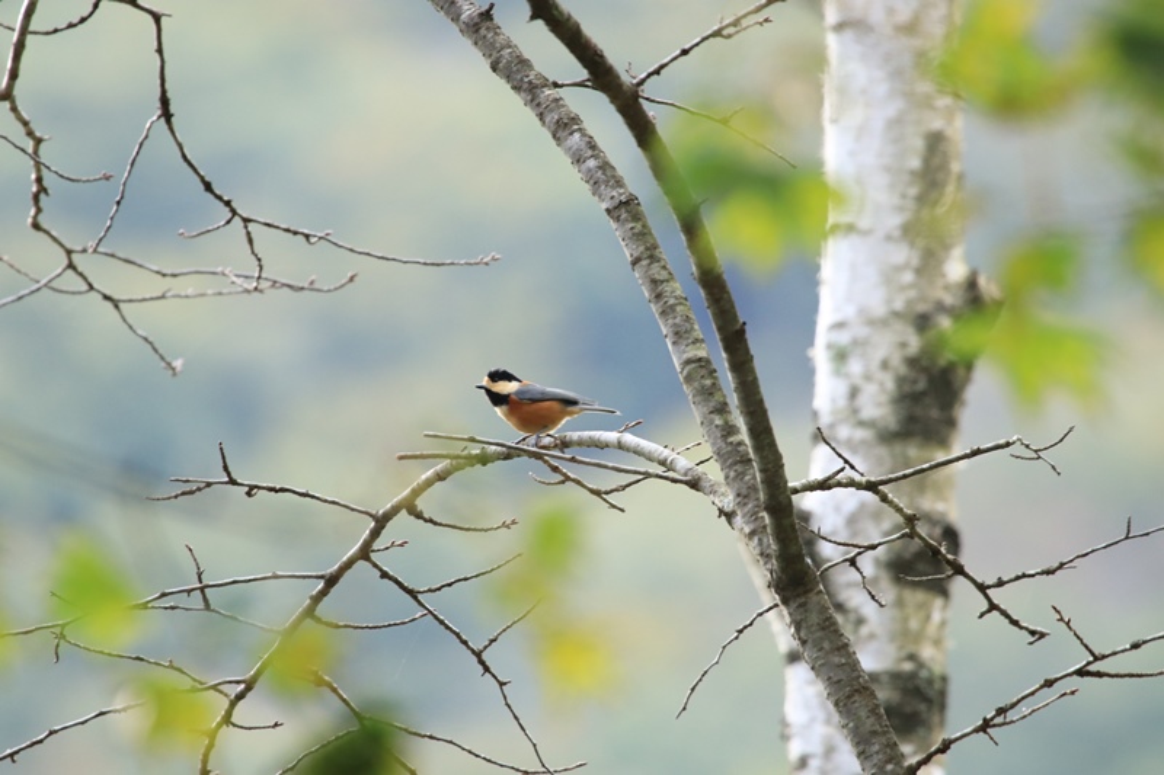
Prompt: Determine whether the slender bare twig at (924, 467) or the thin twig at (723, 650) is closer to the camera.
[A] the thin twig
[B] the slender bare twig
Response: [B]

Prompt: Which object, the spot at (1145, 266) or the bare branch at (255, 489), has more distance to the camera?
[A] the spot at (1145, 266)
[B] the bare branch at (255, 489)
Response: [B]

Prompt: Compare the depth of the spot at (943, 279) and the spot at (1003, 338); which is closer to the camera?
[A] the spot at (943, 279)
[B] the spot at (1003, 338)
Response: [B]

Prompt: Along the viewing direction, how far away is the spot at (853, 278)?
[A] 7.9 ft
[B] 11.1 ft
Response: [A]

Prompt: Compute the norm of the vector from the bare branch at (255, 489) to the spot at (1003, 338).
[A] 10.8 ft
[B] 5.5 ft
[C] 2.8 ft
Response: [C]

